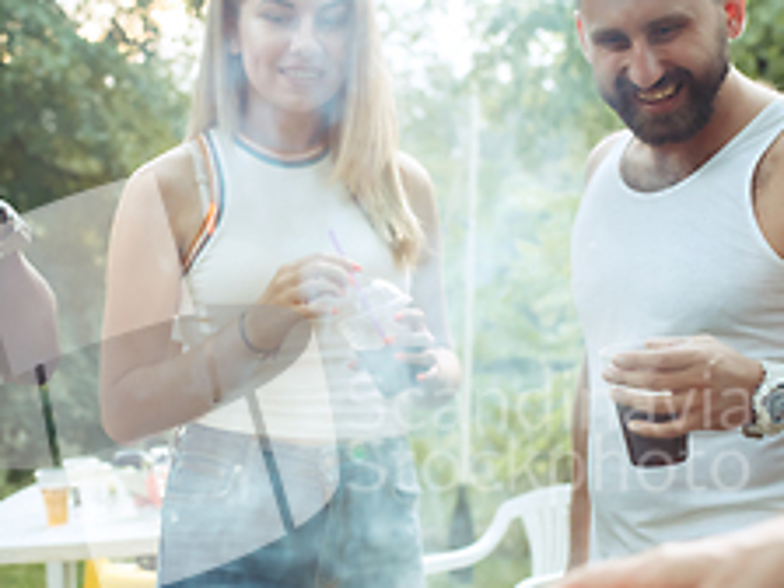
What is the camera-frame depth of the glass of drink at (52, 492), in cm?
447.3
